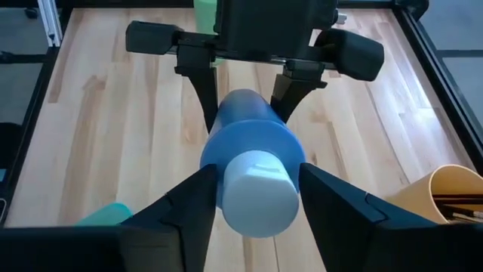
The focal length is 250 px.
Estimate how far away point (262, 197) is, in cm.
8.6
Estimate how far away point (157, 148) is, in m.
0.390
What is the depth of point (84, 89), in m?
0.429
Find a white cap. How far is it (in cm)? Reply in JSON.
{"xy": [260, 197], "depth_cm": 8.6}
